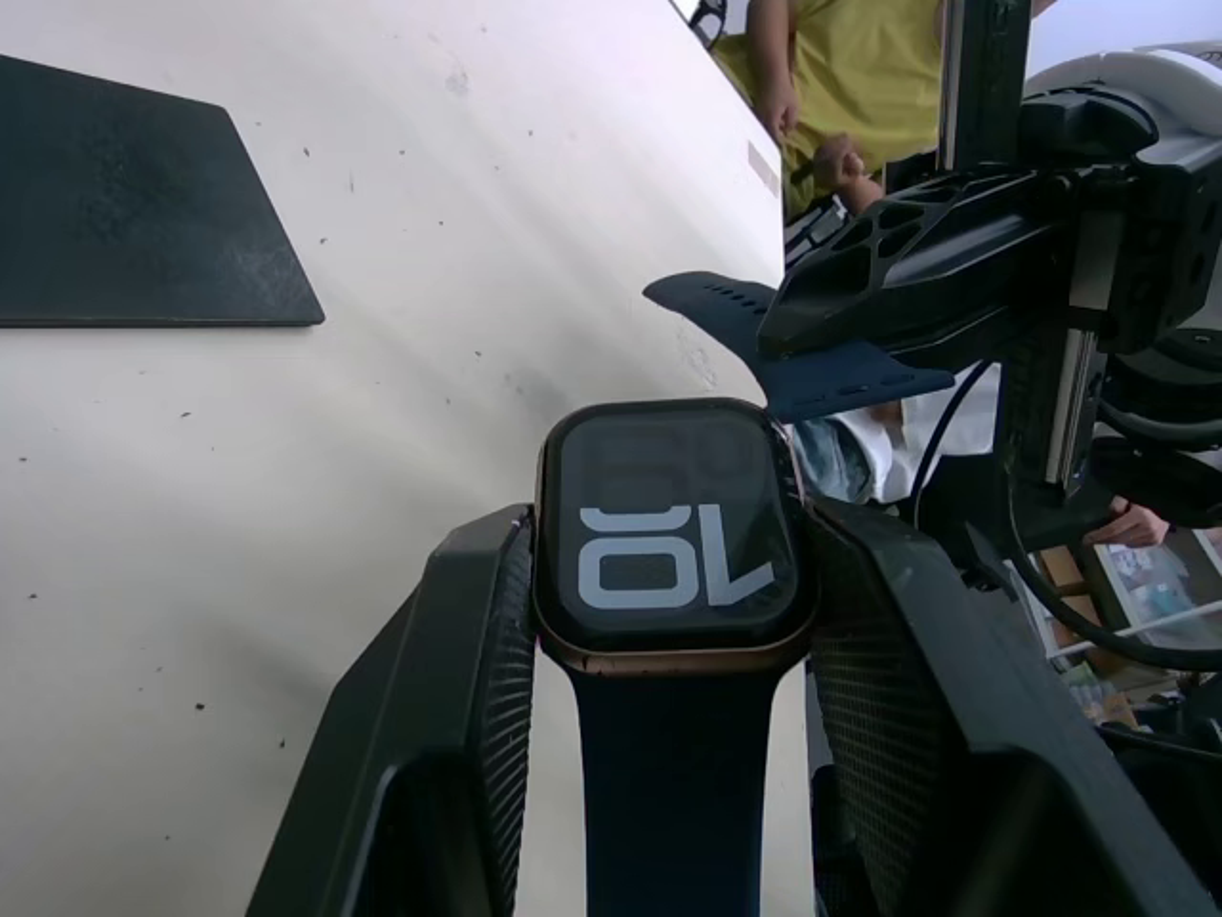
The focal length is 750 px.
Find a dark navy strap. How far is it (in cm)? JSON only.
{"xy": [673, 746], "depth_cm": 8.9}
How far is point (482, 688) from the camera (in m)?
0.063
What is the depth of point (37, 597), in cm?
10.4
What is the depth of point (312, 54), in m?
0.208
